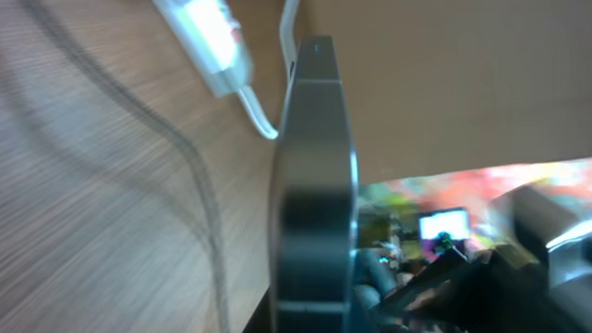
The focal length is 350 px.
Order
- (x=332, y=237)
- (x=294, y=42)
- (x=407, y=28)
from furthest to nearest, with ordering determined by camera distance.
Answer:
(x=407, y=28)
(x=294, y=42)
(x=332, y=237)

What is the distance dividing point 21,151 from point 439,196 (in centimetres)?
249.7

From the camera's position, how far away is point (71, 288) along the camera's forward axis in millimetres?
190

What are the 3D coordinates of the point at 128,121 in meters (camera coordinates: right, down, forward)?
(-0.114, -0.031, 0.242)

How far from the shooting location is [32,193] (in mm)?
177

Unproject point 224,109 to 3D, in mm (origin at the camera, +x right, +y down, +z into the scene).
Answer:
(-74, -59, 367)

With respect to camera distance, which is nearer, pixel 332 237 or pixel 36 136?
pixel 332 237

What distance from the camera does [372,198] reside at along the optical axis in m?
2.527

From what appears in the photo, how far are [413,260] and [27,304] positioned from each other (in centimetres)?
219.9

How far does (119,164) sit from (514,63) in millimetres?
794

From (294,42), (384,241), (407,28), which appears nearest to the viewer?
(294,42)

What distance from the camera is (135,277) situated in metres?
0.232

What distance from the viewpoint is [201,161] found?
0.317 metres

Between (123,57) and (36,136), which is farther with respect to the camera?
(123,57)

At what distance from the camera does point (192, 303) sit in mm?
284

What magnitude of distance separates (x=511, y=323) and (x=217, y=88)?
0.311 meters

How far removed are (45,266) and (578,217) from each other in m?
0.263

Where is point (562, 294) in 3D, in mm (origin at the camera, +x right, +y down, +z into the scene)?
(145, 70, 182)

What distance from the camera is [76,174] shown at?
201mm

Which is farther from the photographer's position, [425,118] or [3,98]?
[425,118]

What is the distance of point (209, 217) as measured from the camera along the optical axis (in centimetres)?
32.0

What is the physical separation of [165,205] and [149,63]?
0.108 metres

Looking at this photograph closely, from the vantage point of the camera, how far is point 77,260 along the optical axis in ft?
0.641
